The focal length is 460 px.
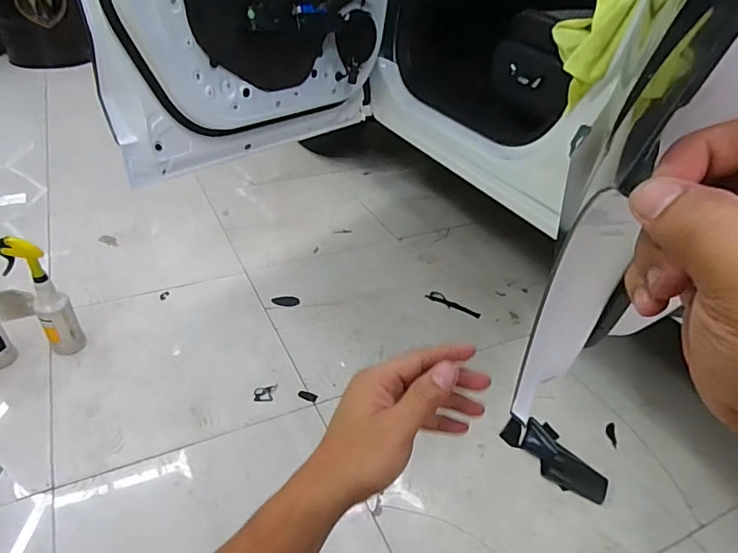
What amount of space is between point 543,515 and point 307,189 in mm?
1550

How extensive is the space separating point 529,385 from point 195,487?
2.504ft

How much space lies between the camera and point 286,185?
6.984 feet

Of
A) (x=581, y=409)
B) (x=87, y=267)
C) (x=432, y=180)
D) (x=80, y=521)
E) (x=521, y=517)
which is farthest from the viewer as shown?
(x=432, y=180)

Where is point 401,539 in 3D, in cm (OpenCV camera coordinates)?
(6.2, 53.0, 90.2)

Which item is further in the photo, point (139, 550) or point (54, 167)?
point (54, 167)

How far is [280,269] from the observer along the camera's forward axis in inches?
63.19

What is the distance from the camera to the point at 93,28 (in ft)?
3.50

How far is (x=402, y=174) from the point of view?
7.680ft

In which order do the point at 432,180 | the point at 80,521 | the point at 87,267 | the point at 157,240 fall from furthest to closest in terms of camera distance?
1. the point at 432,180
2. the point at 157,240
3. the point at 87,267
4. the point at 80,521

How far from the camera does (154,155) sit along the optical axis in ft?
4.17

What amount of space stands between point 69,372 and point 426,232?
52.72 inches

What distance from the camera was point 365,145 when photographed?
248.7 cm

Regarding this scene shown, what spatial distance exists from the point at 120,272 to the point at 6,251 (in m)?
0.49

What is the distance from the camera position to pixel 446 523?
95.5cm

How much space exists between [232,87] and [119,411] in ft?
3.07

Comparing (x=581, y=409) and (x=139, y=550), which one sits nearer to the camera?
(x=139, y=550)

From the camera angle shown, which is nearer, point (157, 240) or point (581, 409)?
point (581, 409)

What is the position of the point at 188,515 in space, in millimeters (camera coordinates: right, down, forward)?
(-405, 533, 954)

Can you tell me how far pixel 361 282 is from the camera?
158.8 cm

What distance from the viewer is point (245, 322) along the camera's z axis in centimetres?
135.0

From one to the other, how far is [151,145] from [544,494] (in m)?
1.32

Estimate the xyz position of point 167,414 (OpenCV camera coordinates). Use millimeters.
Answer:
(-508, 346, 1088)
